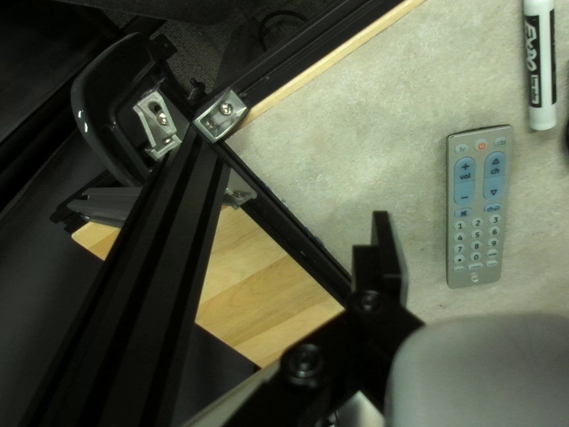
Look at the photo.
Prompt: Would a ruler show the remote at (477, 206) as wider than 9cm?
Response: No.

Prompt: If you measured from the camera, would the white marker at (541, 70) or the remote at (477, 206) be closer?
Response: That would be the white marker.

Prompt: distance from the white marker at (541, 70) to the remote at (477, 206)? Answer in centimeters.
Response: Roughly 10.8cm.

